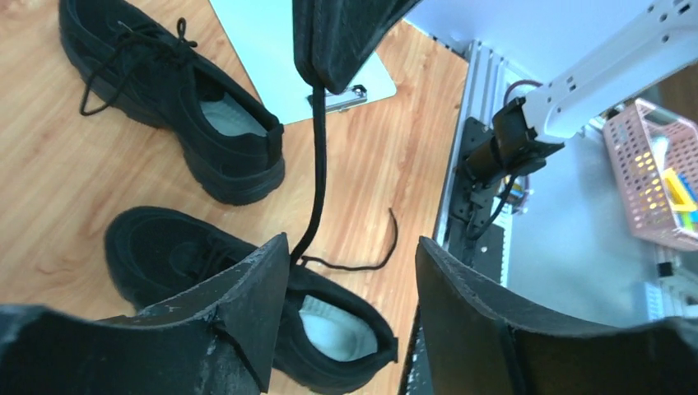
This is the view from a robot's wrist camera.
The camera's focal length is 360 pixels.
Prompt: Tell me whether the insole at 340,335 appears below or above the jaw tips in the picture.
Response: below

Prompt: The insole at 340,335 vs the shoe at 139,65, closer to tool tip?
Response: the insole

